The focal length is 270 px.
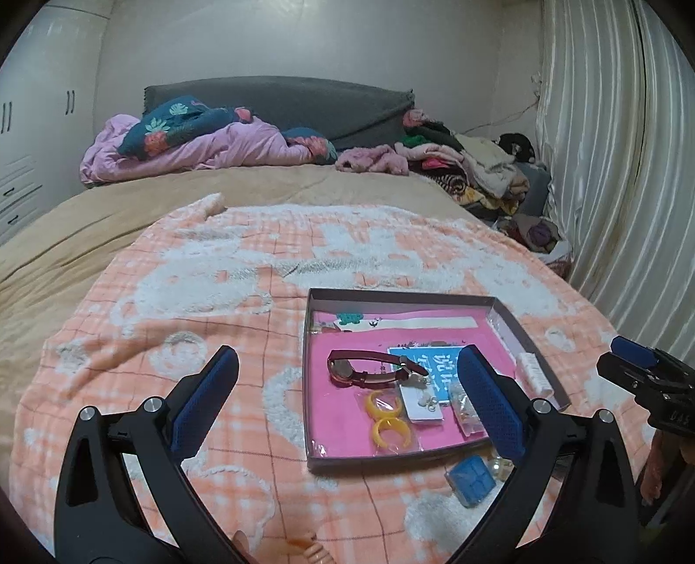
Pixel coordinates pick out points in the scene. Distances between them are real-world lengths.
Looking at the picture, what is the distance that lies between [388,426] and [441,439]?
0.200 ft

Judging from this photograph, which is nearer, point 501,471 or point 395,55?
point 501,471

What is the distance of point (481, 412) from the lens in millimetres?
84

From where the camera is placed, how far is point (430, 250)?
0.61 meters

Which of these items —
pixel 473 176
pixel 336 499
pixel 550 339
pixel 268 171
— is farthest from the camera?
pixel 473 176

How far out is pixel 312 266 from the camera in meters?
0.46

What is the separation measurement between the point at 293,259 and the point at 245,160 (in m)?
1.03

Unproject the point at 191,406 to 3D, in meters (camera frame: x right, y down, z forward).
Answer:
(-0.047, 0.039, 0.066)

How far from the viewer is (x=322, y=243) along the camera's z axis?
560 mm

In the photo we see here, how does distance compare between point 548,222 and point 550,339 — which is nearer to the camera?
point 550,339

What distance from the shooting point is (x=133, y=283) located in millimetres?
347

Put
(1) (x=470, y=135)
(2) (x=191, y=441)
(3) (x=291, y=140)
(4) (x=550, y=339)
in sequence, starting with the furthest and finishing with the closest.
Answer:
(1) (x=470, y=135), (3) (x=291, y=140), (4) (x=550, y=339), (2) (x=191, y=441)

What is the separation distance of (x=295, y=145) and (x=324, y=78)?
0.90 metres

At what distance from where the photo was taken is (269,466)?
182 millimetres

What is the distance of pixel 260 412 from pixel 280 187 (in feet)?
2.83

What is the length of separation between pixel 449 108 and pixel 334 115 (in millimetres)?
1028

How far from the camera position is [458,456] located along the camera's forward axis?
0.21m

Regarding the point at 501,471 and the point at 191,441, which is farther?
the point at 501,471

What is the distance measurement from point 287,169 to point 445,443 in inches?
50.57

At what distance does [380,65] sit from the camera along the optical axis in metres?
1.64

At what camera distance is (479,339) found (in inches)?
14.13

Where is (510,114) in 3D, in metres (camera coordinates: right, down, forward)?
(1.405, -1.424, 1.666)

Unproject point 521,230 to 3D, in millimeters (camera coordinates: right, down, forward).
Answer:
(1076, -310, 1391)
